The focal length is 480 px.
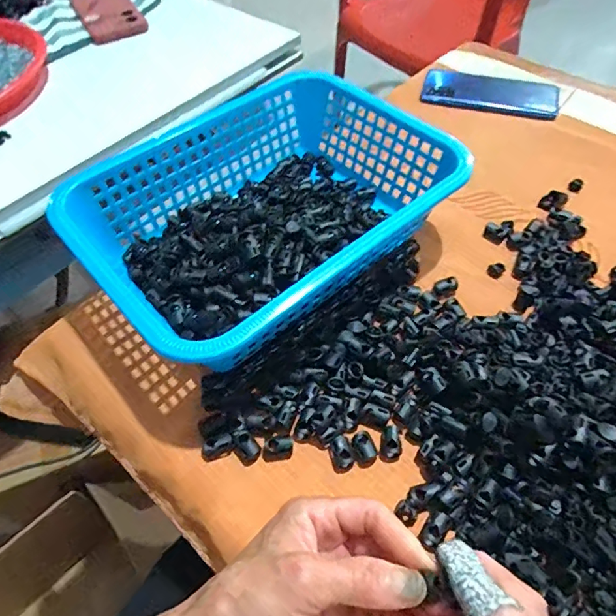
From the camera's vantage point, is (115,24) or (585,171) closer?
(585,171)

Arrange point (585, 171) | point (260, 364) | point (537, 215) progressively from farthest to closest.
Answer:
point (585, 171), point (537, 215), point (260, 364)

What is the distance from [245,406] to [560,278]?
274 millimetres

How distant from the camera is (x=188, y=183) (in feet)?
1.483

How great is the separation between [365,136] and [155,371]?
0.971 feet

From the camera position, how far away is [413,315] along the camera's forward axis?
1.280 ft

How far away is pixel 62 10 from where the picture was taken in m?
0.741

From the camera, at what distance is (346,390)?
1.146ft

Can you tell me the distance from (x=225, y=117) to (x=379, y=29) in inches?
37.88

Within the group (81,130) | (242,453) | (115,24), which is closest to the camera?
(242,453)

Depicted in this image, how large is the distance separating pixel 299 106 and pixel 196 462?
360 mm

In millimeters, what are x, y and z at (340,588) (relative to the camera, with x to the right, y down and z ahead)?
(15, 129, 220)

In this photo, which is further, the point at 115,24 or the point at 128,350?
the point at 115,24

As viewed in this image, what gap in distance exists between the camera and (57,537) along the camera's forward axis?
730 millimetres

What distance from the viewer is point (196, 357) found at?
29.2 cm

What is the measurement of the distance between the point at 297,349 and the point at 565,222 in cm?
27.6

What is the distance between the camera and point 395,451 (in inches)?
12.73

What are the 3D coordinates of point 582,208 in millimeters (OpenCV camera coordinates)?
(290, -105, 504)

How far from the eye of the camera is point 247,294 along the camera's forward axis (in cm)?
35.2

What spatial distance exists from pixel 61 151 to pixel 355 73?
784mm

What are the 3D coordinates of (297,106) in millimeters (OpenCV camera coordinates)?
(-11, -208, 490)

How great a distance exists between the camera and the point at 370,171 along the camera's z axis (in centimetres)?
48.1
